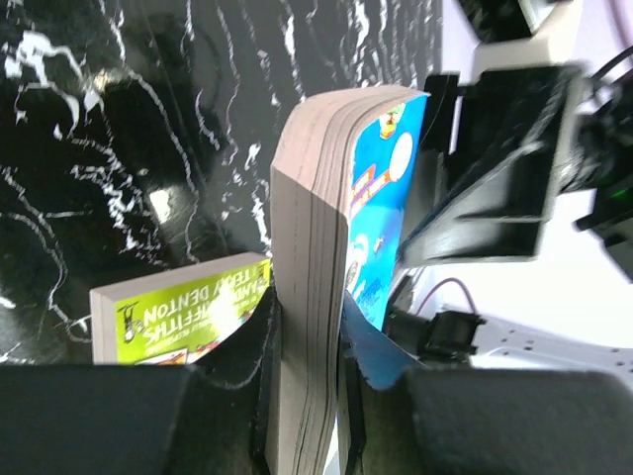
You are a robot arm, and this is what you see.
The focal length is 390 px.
depth reading for the spot at [99, 34]:
0.19 m
the spot at [530, 141] depth:
0.19 m
depth to the spot at [511, 390]:
0.03 m
the spot at [613, 290] camera depth:
0.73 m
camera range to the spot at [171, 58]:
0.23 m
the spot at [440, 96] to the spot at [99, 34] straight line:
0.19 m
